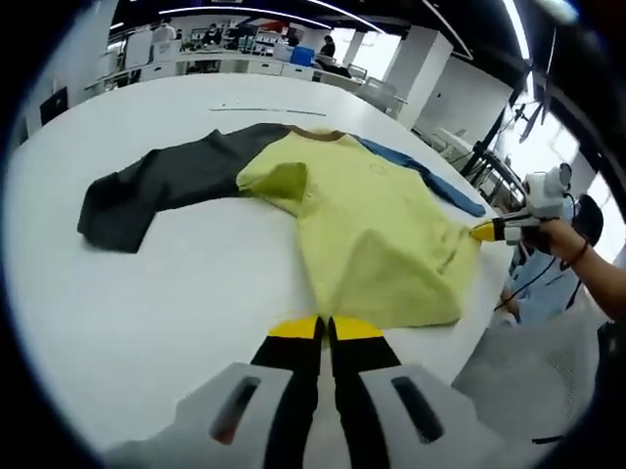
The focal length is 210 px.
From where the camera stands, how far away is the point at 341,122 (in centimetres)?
48.5

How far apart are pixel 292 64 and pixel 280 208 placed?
8.052ft

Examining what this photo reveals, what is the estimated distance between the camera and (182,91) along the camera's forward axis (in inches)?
15.86

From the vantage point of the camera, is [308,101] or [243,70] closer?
[308,101]

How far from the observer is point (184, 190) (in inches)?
7.05

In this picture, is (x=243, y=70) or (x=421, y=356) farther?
(x=243, y=70)

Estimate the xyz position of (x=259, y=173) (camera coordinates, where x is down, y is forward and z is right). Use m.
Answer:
(-0.063, 0.217, -0.070)

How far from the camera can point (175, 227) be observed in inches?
6.10

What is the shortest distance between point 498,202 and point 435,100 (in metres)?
4.134

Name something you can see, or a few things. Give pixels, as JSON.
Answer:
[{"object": "garment", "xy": [381, 234]}, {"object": "white bench", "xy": [147, 302]}]

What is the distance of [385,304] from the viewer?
0.498ft

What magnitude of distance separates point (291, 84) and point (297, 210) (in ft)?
2.528

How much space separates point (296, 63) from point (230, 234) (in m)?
2.740

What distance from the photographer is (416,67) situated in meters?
2.945

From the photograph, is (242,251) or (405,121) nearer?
(242,251)

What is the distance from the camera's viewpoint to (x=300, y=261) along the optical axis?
17.7cm

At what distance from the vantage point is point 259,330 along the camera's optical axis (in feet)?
0.420

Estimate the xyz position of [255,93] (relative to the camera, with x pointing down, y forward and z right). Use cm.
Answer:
(-40.0, 48.7, -19.5)
